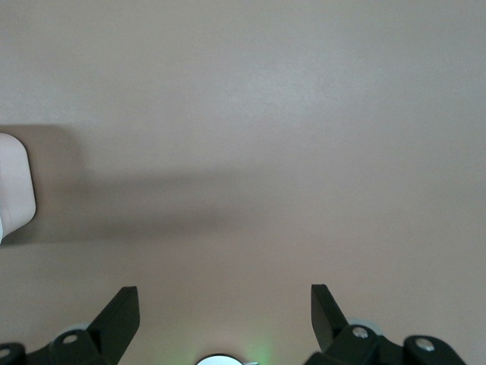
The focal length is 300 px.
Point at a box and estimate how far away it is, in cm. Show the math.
Location: (15, 182)
Edges: (18, 140), (18, 228)
Span in pixels = 228 - 140 = 88 px
Actual span ~ 17.3 cm
Depth = focal length * actual span / span in pixels = 300 * 17.3 / 88 = 59.0 cm
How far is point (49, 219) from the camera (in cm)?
63.5
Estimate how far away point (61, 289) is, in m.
0.668
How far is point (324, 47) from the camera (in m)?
0.577
